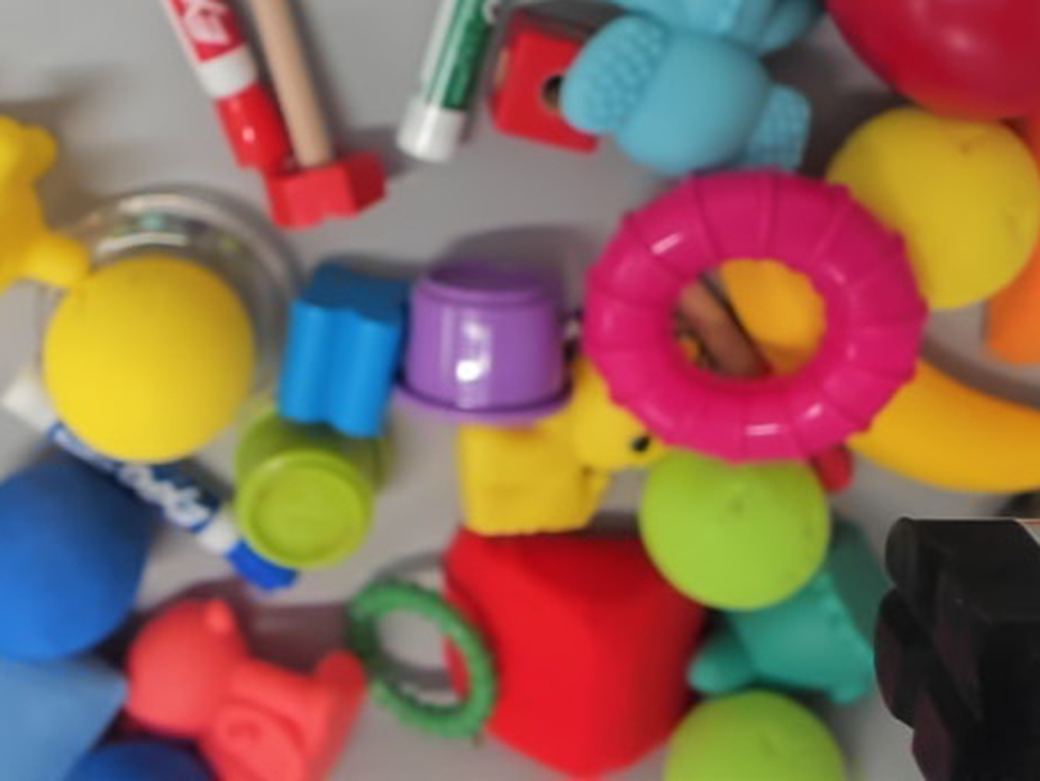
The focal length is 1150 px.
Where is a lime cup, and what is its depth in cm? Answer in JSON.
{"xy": [303, 490], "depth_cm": 37.7}
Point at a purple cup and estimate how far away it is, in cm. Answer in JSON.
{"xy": [485, 338], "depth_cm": 34.5}
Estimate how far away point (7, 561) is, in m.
0.37
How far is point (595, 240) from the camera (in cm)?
38.5
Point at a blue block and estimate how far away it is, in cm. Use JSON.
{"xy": [344, 349], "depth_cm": 36.1}
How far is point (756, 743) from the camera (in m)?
0.38
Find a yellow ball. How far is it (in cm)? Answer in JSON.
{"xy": [151, 356], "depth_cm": 33.7}
